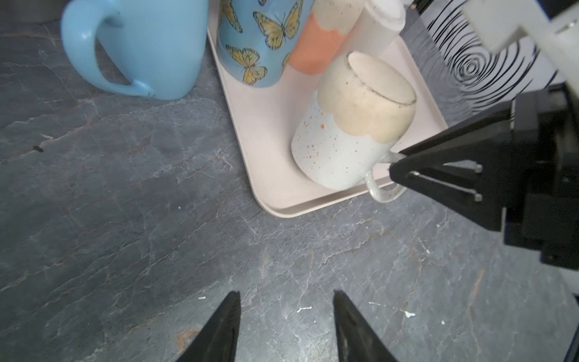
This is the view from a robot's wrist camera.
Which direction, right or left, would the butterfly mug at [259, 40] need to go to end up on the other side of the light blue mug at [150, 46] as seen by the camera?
left
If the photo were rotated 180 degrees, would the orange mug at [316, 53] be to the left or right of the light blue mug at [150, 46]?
left
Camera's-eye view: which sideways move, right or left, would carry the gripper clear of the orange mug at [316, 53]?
left
